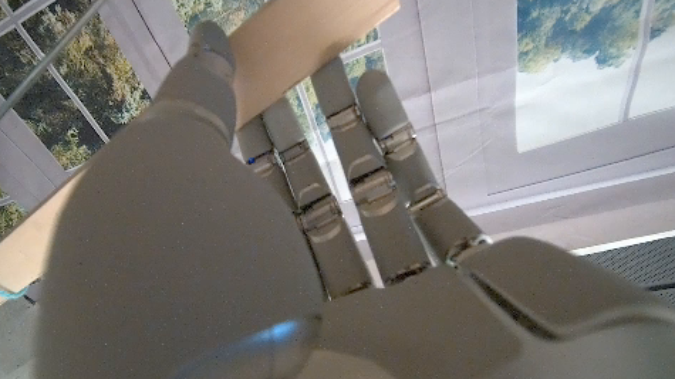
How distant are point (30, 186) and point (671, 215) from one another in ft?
3.584

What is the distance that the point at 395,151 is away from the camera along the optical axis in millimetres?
122

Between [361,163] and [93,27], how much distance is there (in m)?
0.484

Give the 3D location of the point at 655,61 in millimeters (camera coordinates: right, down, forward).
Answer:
(376, -138, 438)

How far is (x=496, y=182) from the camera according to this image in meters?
0.525

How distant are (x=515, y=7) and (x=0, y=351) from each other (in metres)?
1.223

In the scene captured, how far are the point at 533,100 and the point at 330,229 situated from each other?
446 millimetres

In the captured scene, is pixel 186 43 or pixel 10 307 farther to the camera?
pixel 10 307

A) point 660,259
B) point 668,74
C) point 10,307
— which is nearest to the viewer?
point 668,74

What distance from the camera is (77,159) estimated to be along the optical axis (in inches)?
20.00

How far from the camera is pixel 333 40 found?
12.6 centimetres

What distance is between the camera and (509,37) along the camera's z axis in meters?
0.424

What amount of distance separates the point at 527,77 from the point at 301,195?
430 mm

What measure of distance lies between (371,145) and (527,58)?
1.329 feet

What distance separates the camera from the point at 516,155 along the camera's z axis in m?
0.504

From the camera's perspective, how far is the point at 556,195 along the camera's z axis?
0.538 meters

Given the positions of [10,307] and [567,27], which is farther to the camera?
[10,307]

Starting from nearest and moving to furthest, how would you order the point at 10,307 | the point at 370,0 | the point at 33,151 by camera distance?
the point at 370,0
the point at 33,151
the point at 10,307

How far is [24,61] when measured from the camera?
0.424 m

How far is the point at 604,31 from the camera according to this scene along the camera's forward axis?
421mm

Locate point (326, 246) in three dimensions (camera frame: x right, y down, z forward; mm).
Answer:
(-5, 20, 117)

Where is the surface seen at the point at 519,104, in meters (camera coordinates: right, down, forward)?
(0.239, -0.103, 0.465)

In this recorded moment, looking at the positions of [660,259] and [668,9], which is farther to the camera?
[660,259]
